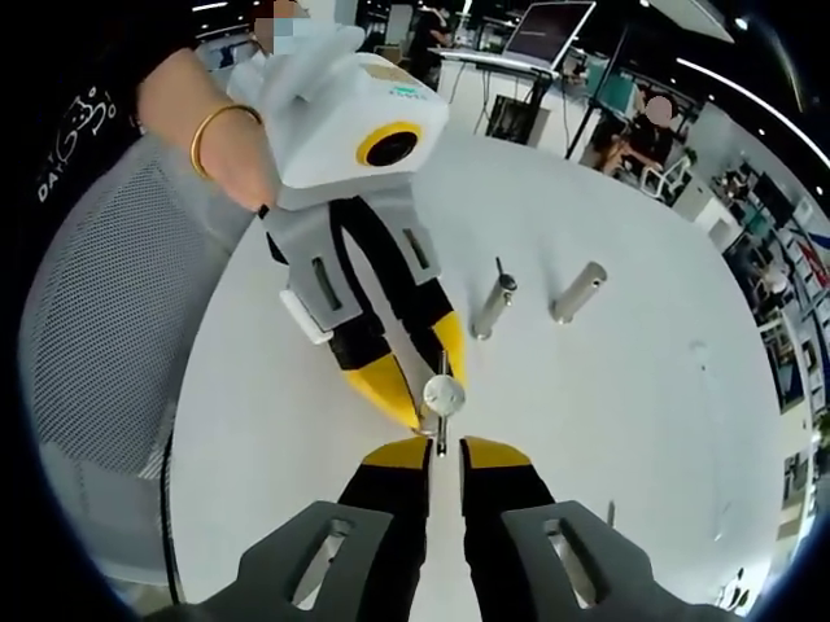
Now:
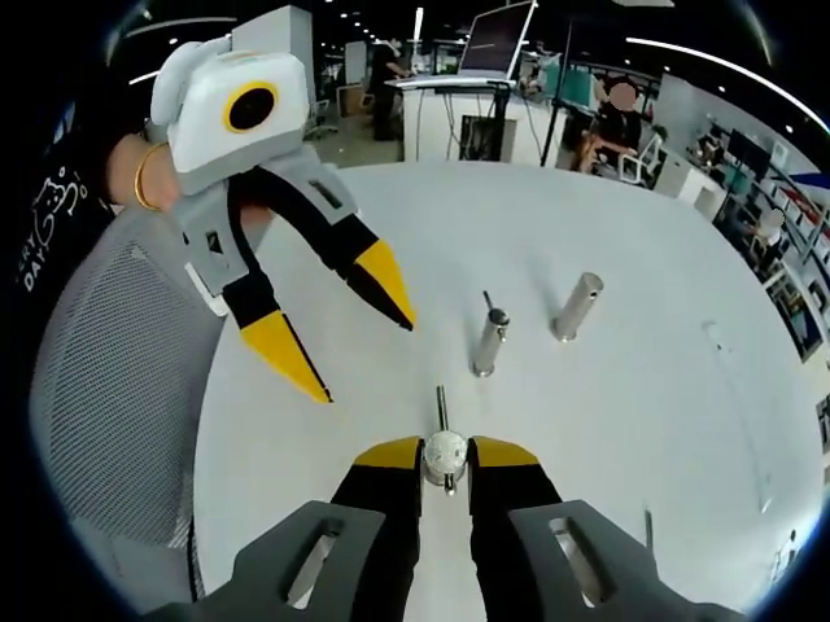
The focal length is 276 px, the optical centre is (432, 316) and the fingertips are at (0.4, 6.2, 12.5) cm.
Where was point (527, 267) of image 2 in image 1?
[538, 247]
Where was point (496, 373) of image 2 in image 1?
[492, 338]
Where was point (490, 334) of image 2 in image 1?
[497, 297]
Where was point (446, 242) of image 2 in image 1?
[467, 210]
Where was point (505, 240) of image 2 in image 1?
[521, 219]
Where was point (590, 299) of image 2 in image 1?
[592, 287]
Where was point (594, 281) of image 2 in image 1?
[599, 273]
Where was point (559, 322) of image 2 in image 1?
[558, 304]
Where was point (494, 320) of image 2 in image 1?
[503, 284]
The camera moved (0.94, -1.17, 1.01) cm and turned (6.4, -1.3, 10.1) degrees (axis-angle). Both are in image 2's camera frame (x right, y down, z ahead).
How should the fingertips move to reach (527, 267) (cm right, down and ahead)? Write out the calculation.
Same point in image 1: (538, 247)
Lens distortion: small
With the camera's turn undone = (538, 247) rotated by (-6.4, 1.3, -10.1) degrees = (532, 261)
Disparity in y = 261 − 267 = -6 px, too small to triangulate
Depth ≈ 28.1 cm
Right of the camera ≈ 10.2 cm
Down from the camera ≈ -5.3 cm
From the fingertips = (right, down, depth) − fingertips = (10.2, -5.3, 28.1) − (0.4, 6.2, 12.5) = (9.8, -11.5, 15.6) cm
Between the fingers? no
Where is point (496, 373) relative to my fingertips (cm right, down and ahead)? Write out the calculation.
Same point in image 1: (492, 338)
Lens distortion: too large to triangulate
Depth ≈ 20.2 cm
Right of the camera ≈ 4.8 cm
Down from the camera ≈ 4.3 cm
From the fingertips = (right, down, depth) − fingertips = (4.8, 4.3, 20.2) − (0.4, 6.2, 12.5) = (4.4, -1.9, 7.7) cm
Between the fingers? no
